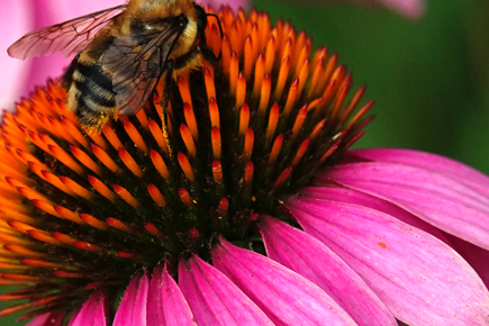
* **camera-to-point at <235, 313> distance (inches):** 5.7
* **measured depth of the bee located at <124, 53> (inches):** 6.3
* **depth diff the point at <2, 26> - the point at <44, 195> (inches):** 2.1
* **distance camera to the point at <252, 179> (inches):** 6.1
* **Euclidean the bee located at <124, 53>–the point at <2, 26> (inches):** 2.2
